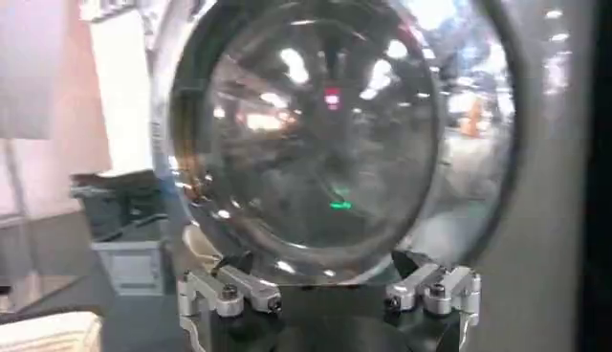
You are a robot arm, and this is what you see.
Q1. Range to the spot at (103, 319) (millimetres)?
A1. ~1095 millimetres.

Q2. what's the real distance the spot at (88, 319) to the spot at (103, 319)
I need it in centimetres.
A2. ~47.1 centimetres.

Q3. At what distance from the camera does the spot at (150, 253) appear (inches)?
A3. ~46.0 inches.

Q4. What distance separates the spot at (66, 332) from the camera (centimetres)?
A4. ~69.1 centimetres.

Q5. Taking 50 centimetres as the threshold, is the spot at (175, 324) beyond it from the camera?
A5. Yes.

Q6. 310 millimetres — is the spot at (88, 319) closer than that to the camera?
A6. No.

